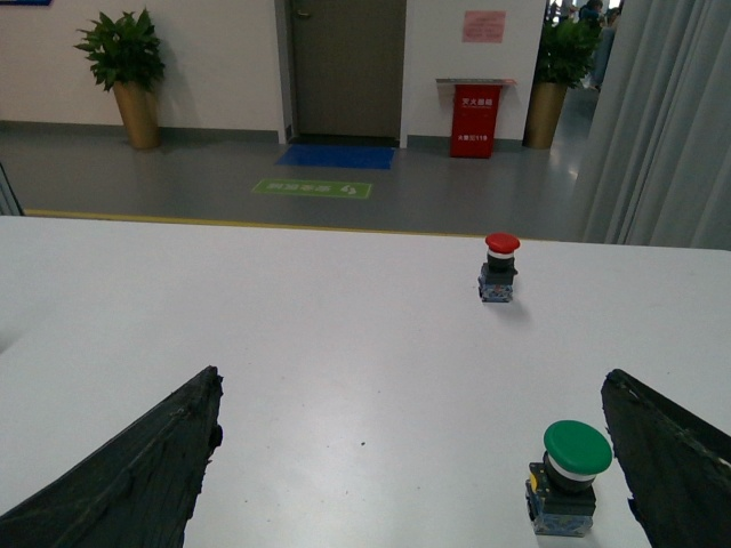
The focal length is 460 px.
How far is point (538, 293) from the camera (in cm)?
54.0
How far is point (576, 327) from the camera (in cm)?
48.6
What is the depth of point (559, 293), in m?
0.540
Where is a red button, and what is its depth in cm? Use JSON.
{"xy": [500, 242], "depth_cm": 49.3}
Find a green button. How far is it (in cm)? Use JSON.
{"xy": [579, 450], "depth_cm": 25.5}
